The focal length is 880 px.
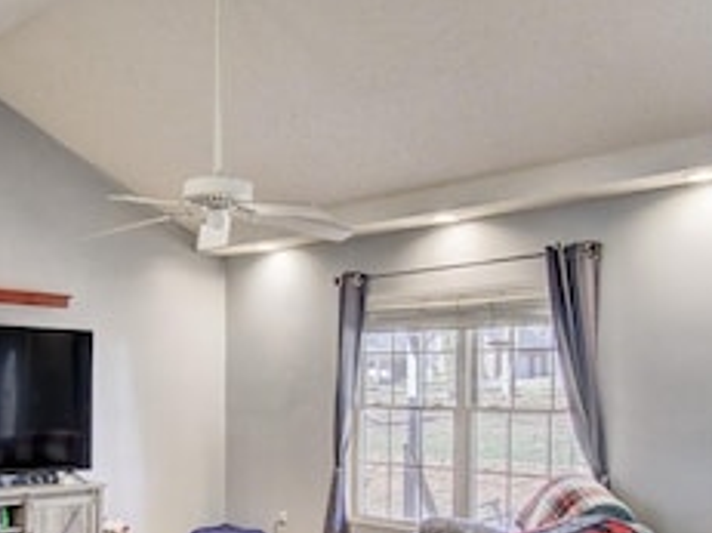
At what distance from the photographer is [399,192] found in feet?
19.0

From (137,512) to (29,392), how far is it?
4.66ft

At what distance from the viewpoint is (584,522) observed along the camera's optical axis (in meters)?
2.89

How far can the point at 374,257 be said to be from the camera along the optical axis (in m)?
6.24

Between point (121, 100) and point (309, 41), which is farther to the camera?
point (121, 100)

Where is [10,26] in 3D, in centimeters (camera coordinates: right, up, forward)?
(-192, 130, 487)

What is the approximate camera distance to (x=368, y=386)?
20.4 feet

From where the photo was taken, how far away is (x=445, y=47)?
435cm

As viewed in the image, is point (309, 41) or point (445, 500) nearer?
point (309, 41)

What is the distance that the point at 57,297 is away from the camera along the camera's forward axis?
5868mm

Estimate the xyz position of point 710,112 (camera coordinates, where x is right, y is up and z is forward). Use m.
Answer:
(1.61, 0.68, 4.44)

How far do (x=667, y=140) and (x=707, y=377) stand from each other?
4.02ft

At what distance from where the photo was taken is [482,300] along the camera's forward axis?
18.6 ft

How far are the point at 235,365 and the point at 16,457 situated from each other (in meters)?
2.07

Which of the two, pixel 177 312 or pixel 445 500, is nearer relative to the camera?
pixel 445 500

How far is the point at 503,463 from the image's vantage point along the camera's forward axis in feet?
17.9

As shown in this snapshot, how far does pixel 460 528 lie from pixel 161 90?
3.00m

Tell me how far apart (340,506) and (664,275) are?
8.57 ft

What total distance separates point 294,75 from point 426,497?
2828 mm

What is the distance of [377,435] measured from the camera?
609cm

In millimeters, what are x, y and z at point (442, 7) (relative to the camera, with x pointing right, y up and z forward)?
(348, 1103, 4111)

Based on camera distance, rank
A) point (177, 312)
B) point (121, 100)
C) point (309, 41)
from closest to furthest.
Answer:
point (309, 41) → point (121, 100) → point (177, 312)

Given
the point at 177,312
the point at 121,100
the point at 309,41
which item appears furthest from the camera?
the point at 177,312
